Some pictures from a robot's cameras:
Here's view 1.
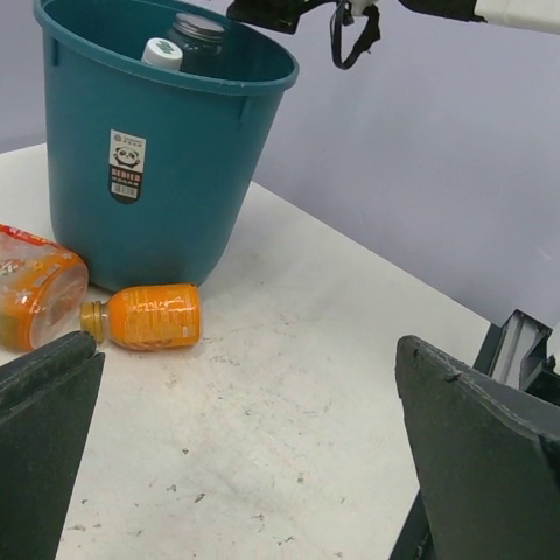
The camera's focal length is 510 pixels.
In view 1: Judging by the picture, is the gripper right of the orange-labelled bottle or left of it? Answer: right
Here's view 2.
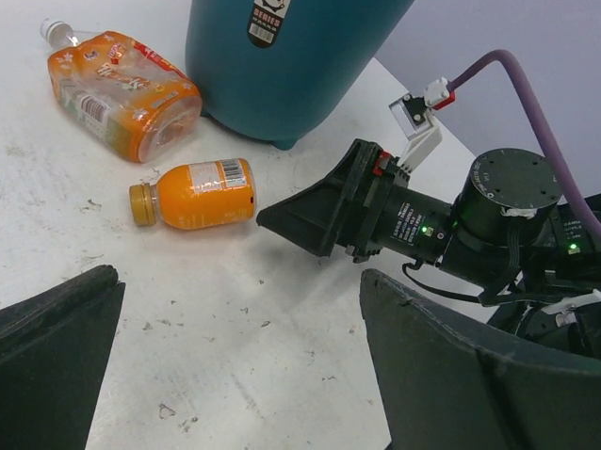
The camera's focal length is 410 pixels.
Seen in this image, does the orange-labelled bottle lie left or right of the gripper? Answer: left
